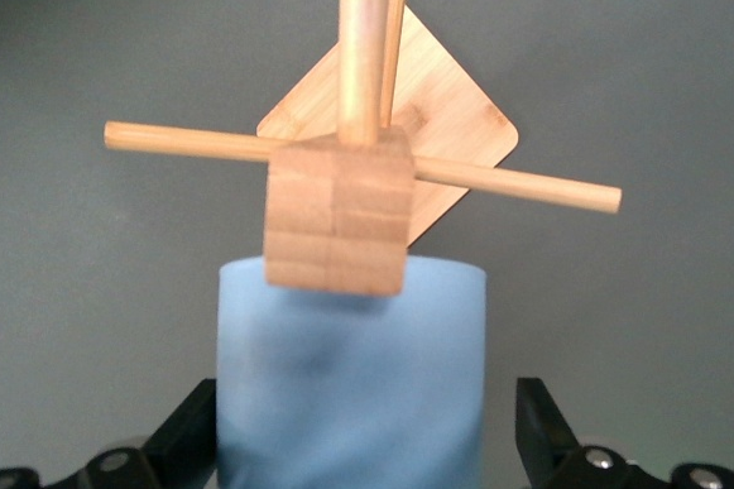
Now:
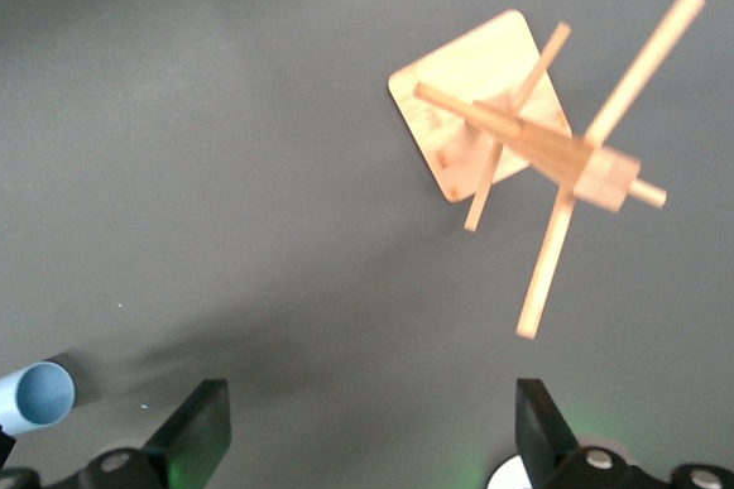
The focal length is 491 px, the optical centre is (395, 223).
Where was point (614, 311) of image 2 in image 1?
[656, 343]
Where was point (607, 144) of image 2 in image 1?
[570, 129]
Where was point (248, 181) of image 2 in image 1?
[132, 301]
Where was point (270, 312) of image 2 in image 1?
hidden
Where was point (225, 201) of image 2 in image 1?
[113, 332]
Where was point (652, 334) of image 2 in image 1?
[720, 360]
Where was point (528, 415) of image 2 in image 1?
on the gripper
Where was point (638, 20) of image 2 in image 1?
out of view
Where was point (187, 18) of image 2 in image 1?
[1, 127]
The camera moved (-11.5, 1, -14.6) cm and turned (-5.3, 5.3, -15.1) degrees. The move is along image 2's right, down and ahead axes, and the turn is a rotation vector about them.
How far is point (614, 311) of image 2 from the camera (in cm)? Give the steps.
In image 1: (656, 343)
Lens distortion: small
Without the rotation = (656, 343) rotated by (5.3, -5.3, 15.1) degrees = (564, 346)
Disparity in x = 564 - 614 = -50 px
Pixels from centre = 564 - 395 = 169 px
Depth = (focal length * move right - pixels from centre * move ahead) / disparity = (491 * (-11.5) - 169 * (-14.6)) / (-50) = (-5646.5 - (-2467.4)) / (-50) = -3179.1 / (-50) = 63.6 cm
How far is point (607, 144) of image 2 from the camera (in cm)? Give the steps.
In image 1: (570, 129)
Lens distortion: small
Without the rotation = (570, 129) rotated by (5.3, -5.3, 15.1) degrees = (547, 128)
Disparity in x = 547 - 607 = -60 px
Pixels from centre = 547 - 395 = 152 px
Depth = (focal length * move right - pixels from centre * move ahead) / disparity = (491 * (-11.5) - 152 * (-14.6)) / (-60) = (-5646.5 - (-2219.2)) / (-60) = -3427.3 / (-60) = 57.1 cm
